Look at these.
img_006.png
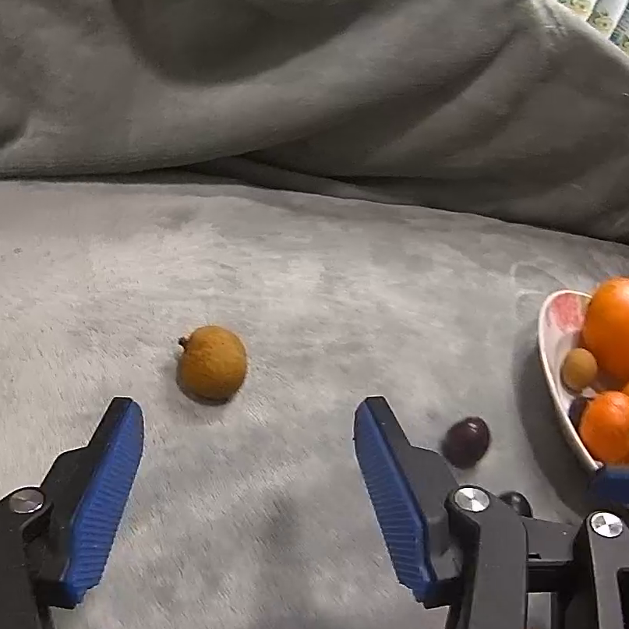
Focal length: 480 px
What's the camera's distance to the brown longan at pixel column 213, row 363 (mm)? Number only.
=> 181
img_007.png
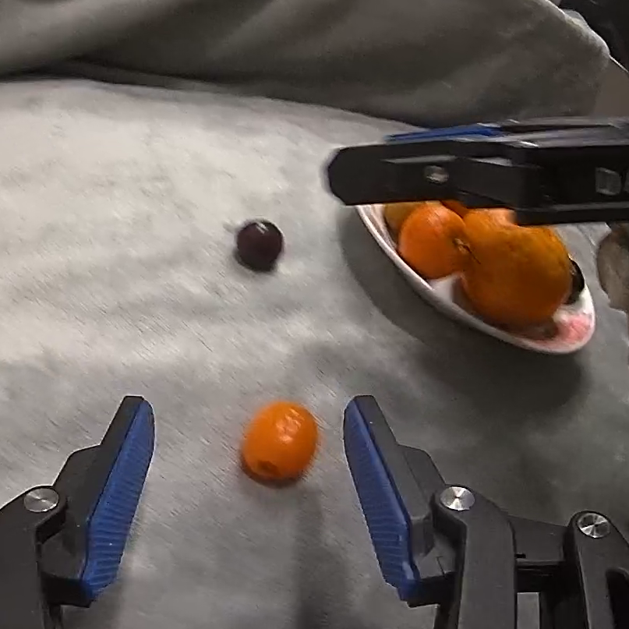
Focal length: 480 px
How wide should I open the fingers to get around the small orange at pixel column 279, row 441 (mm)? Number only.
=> 25
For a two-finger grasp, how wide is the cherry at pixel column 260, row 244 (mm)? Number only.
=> 23
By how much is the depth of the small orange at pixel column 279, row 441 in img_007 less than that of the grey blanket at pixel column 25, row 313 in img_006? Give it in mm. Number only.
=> 46
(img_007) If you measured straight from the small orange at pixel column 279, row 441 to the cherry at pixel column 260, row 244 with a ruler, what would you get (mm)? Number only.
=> 103
